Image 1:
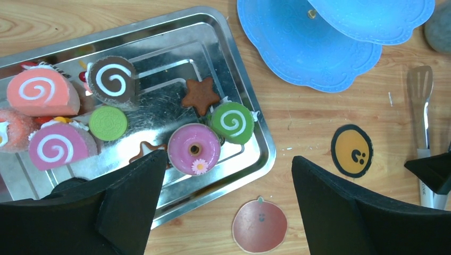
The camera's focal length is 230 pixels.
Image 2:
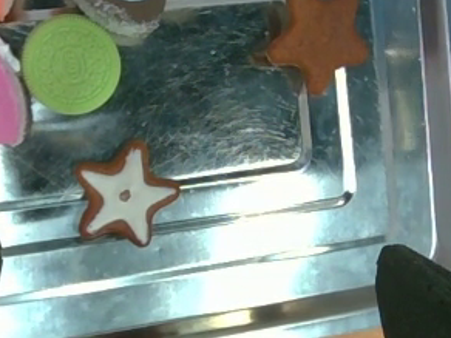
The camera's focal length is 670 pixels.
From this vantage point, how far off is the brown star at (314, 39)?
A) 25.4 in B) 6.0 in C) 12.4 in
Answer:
C
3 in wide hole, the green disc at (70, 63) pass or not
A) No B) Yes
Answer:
B
